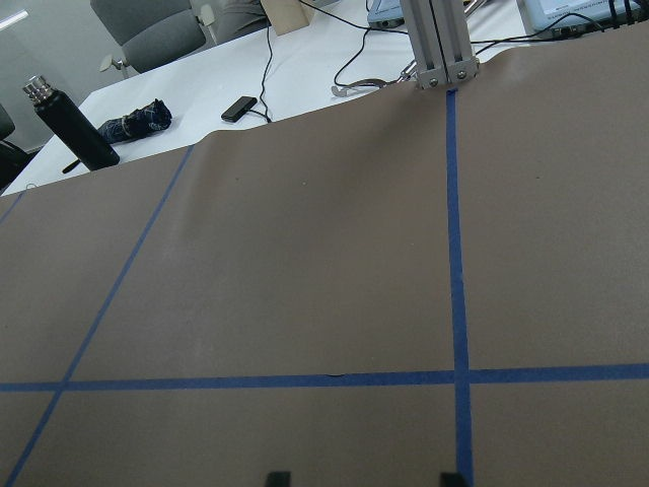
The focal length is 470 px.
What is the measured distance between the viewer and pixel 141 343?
0.48m

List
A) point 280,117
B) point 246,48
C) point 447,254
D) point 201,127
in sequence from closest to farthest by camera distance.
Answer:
point 447,254 < point 280,117 < point 201,127 < point 246,48

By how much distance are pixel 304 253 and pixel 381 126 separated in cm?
19.7

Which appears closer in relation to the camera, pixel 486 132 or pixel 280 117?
pixel 486 132

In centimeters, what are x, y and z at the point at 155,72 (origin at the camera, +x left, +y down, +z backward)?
(50.0, -50.0, -138.1)

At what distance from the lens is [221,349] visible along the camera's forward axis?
430mm

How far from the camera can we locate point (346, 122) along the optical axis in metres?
0.60

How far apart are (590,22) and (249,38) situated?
2.830 ft

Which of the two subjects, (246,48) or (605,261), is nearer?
(605,261)

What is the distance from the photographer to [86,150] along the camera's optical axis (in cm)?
99.6

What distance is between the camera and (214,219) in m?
0.57

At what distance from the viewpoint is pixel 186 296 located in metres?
0.50

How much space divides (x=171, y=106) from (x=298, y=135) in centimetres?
66.1

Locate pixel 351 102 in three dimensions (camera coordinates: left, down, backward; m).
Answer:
(-0.036, -0.186, -0.627)

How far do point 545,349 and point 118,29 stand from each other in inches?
97.49

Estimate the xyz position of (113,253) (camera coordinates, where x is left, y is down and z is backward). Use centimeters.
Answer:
(28.0, 1.5, -61.8)

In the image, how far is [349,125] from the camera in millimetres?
593

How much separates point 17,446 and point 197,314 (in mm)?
212

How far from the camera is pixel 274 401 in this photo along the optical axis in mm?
372

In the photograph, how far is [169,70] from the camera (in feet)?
4.41

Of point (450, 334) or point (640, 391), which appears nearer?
point (640, 391)

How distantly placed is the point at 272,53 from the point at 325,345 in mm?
924

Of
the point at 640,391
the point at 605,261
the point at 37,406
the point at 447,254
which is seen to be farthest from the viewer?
the point at 37,406
